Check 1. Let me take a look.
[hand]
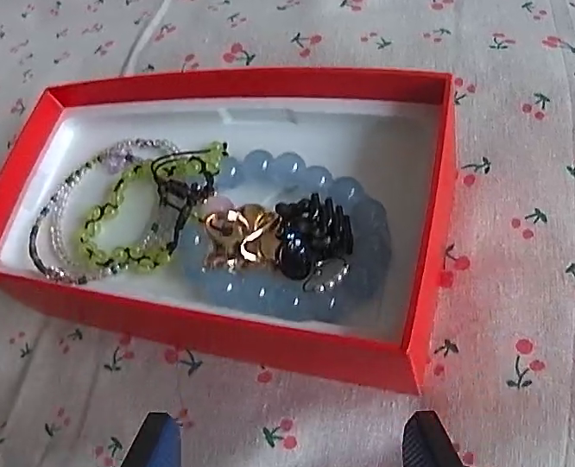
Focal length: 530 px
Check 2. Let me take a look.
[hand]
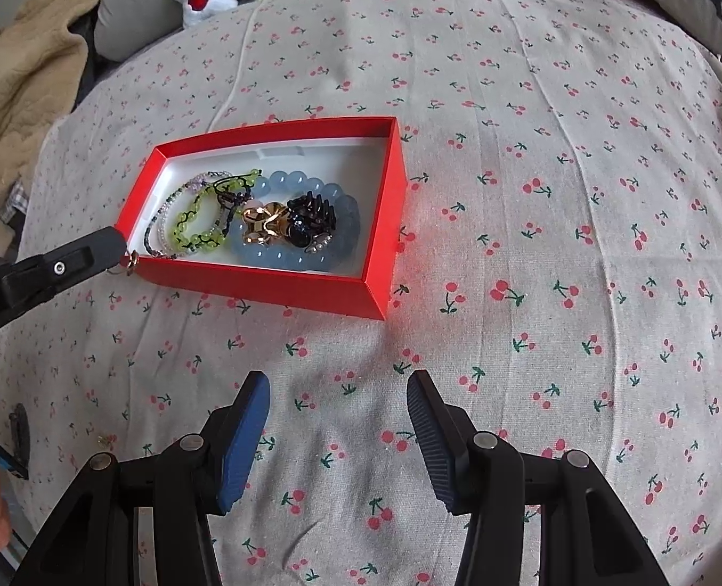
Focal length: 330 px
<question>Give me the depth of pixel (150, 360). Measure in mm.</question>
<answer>189 mm</answer>
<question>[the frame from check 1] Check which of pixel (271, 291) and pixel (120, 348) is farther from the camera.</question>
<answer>pixel (120, 348)</answer>
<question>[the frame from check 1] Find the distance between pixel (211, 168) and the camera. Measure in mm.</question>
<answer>180 mm</answer>
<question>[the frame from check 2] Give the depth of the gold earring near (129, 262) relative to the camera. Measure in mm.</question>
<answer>163 mm</answer>
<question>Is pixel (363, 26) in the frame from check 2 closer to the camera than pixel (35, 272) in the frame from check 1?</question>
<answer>no</answer>
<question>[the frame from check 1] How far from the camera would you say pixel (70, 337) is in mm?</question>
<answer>223 mm</answer>
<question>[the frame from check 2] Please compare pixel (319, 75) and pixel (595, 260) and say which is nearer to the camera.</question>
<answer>pixel (595, 260)</answer>
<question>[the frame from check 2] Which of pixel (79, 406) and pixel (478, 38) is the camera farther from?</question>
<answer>pixel (478, 38)</answer>
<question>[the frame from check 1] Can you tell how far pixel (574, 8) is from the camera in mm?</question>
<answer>231 mm</answer>
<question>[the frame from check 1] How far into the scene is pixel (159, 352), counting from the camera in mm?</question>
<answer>207 mm</answer>
